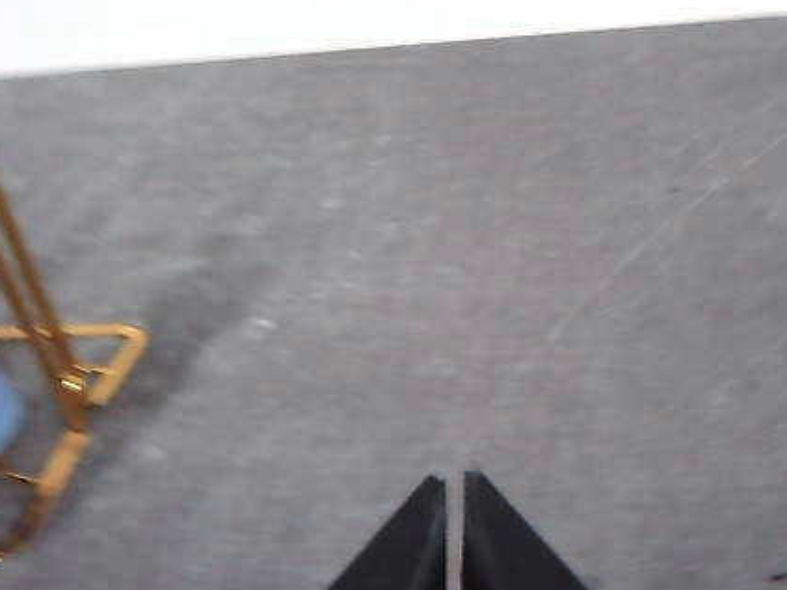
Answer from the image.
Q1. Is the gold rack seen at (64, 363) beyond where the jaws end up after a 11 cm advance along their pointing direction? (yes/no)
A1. Yes

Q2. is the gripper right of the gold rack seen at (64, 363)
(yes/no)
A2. Yes

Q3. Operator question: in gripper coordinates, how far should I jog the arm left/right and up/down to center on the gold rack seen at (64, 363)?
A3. 14.6 cm left, 6.4 cm down

